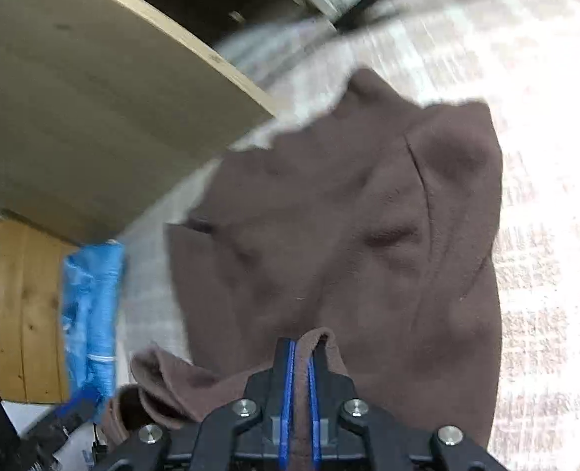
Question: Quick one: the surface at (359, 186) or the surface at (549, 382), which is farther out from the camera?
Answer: surface at (359, 186)

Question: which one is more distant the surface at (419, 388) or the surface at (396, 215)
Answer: surface at (396, 215)

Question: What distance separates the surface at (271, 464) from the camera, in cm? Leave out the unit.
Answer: 6

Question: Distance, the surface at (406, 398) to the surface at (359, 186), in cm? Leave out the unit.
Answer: 11

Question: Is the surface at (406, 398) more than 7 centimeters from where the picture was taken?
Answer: yes

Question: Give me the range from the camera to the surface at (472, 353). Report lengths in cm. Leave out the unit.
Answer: 11

